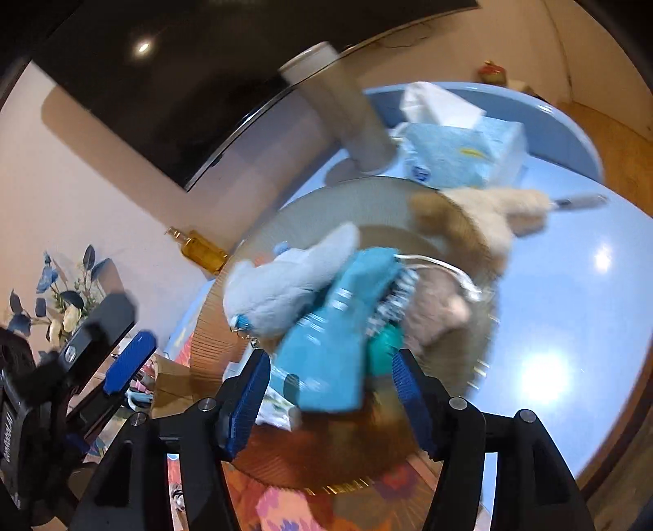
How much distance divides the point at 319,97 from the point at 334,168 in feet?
0.573

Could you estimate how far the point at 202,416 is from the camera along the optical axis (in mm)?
66

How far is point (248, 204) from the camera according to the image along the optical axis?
0.466 meters

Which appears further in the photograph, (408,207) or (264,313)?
(408,207)

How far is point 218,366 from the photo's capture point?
0.776 ft

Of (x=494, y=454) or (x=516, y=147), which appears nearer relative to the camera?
(x=494, y=454)

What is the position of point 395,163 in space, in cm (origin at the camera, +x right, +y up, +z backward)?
(9.6, 18.3, -32.7)

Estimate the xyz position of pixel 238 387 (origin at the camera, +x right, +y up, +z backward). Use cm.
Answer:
(-3.3, -3.6, -8.4)

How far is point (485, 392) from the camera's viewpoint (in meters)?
0.148

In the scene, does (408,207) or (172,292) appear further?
(172,292)

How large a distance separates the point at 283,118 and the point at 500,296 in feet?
1.528

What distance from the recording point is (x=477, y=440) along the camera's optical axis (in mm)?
52

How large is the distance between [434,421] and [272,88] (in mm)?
417

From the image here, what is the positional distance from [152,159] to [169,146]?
3.0 centimetres

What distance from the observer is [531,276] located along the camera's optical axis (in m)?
0.161

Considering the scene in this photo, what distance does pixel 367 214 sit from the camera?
27.2cm

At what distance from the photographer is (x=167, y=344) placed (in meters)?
0.488
